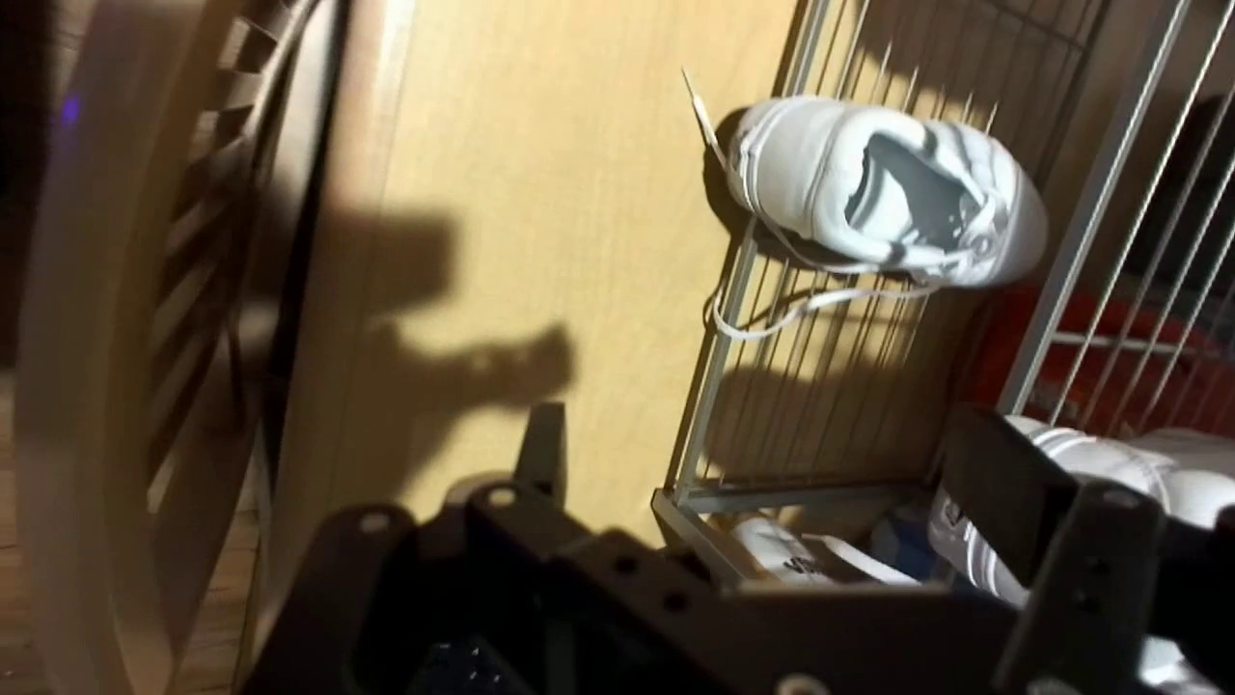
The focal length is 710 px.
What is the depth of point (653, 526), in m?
0.553
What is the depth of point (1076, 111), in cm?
59.6
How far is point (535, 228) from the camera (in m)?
0.415
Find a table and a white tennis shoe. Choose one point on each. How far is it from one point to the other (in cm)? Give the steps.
Table: pixel (569, 194), depth ~ 41.8 cm
White tennis shoe: pixel (888, 194), depth ~ 41.7 cm
Difference across the image ~ 18.8 cm
Depth difference = 41.8 - 41.7 = 0.1 cm
Total distance = sqrt(difference across the image**2 + depth difference**2) = sqrt(18.8**2 + 0.1**2) = 18.8 cm
